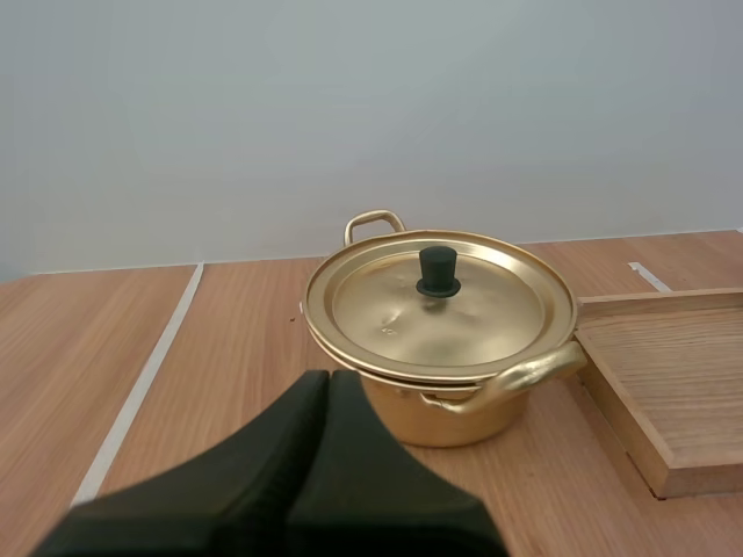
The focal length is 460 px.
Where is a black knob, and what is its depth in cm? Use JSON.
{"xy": [438, 273], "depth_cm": 27.4}
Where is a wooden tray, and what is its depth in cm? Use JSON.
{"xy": [668, 384], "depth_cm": 30.2}
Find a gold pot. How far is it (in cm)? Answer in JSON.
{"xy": [447, 349], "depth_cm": 24.5}
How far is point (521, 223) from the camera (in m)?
0.498
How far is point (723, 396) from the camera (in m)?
0.291
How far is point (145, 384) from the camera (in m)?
0.331
